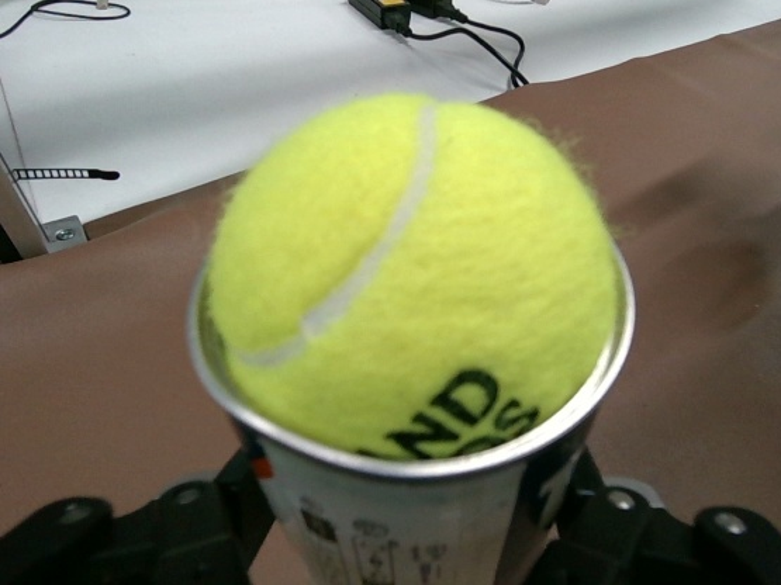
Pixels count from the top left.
camera to the metal-rimmed can located at column 465, row 521 distance pls
8.8cm
camera to the yellow-green tennis ball located at column 411, row 274 distance pls
7.4cm
narrower than 10cm, the yellow-green tennis ball located at column 411, row 274?
Yep
